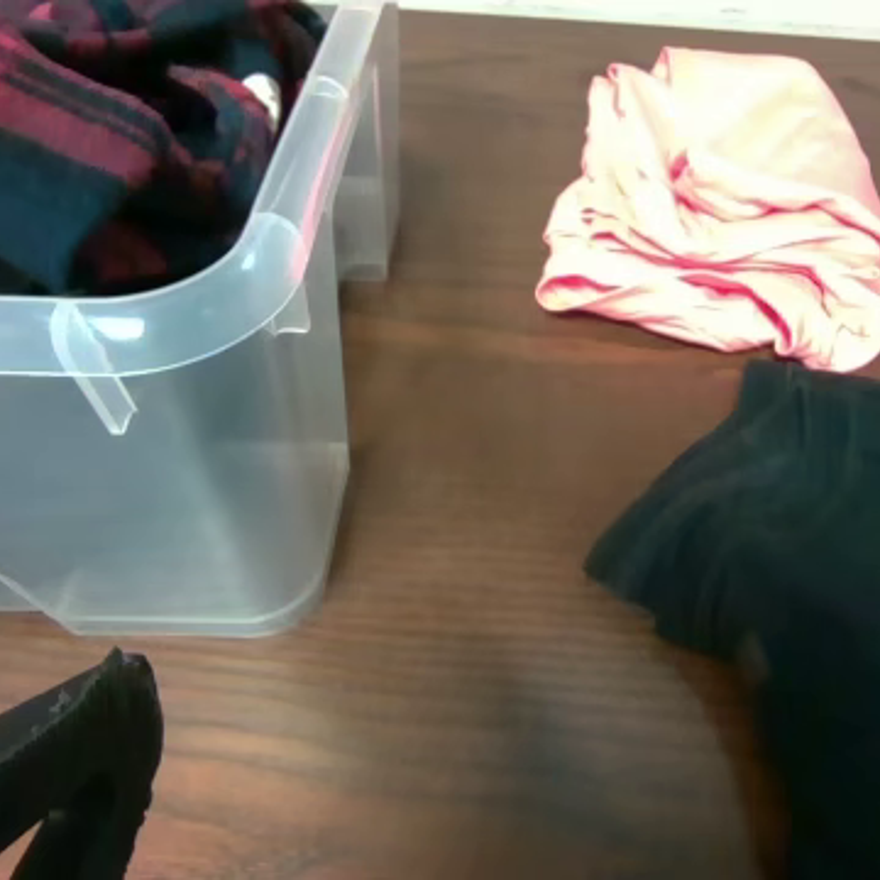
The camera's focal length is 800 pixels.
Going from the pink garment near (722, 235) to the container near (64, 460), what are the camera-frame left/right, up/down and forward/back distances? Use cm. 16.7 left / 8.7 down / 16.6 back
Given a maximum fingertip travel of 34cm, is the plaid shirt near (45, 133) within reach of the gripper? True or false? true
